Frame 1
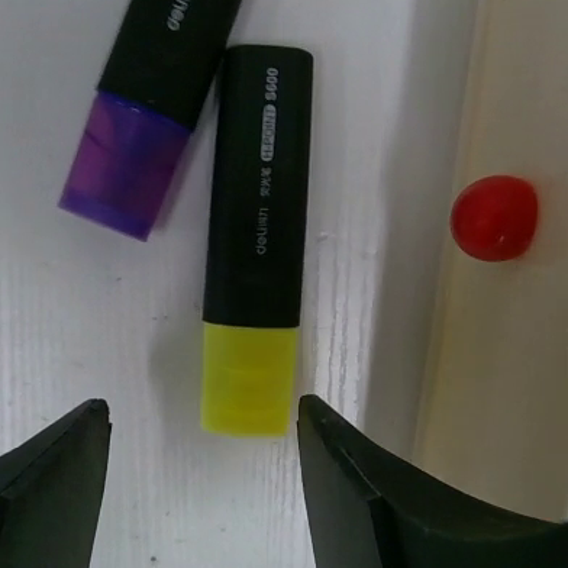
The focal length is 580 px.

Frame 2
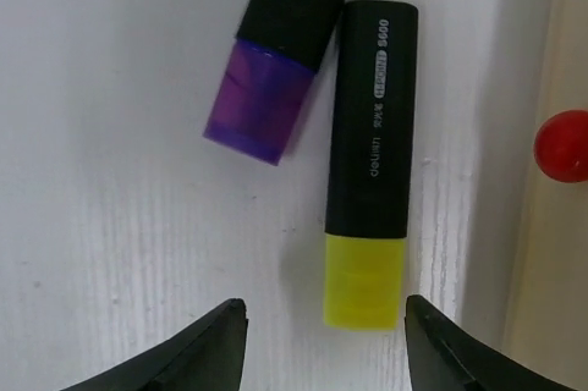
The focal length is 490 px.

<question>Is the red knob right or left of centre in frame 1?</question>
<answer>right</answer>
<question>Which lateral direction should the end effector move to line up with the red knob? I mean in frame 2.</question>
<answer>right</answer>
